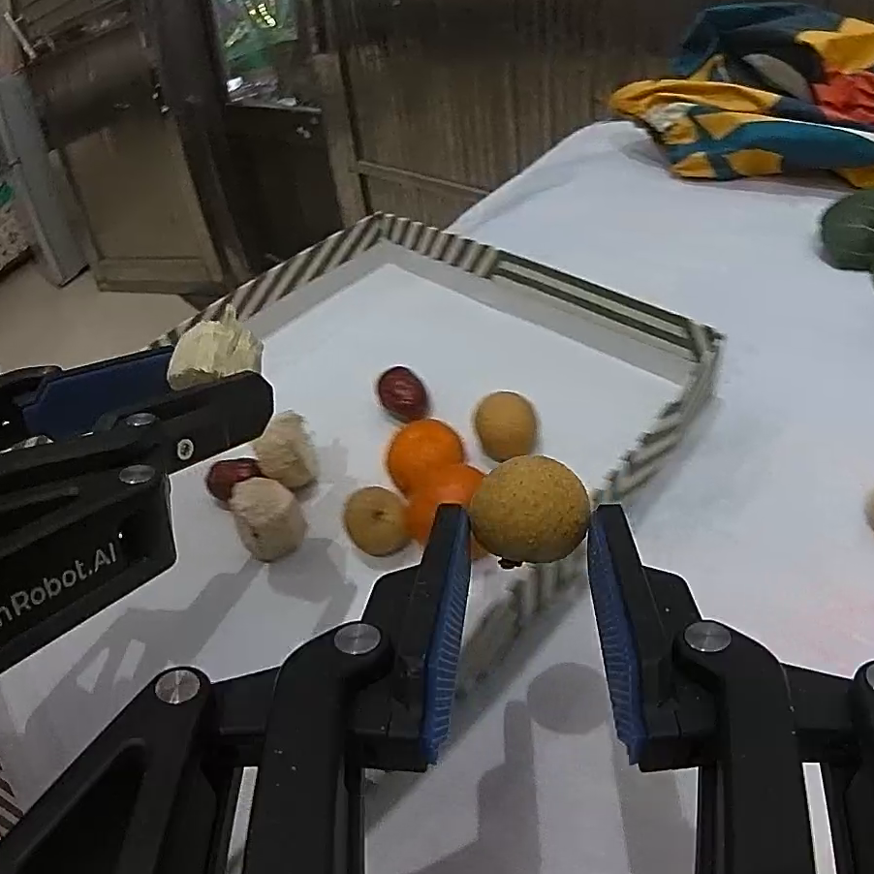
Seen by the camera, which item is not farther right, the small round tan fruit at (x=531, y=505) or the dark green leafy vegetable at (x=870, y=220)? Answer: the small round tan fruit
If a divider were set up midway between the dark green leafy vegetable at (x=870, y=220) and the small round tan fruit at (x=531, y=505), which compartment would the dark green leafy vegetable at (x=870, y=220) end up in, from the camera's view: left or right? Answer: right
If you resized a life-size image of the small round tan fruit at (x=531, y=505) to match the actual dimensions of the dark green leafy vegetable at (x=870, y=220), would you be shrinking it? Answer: no
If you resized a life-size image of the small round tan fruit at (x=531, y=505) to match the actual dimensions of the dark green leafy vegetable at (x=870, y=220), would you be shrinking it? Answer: no
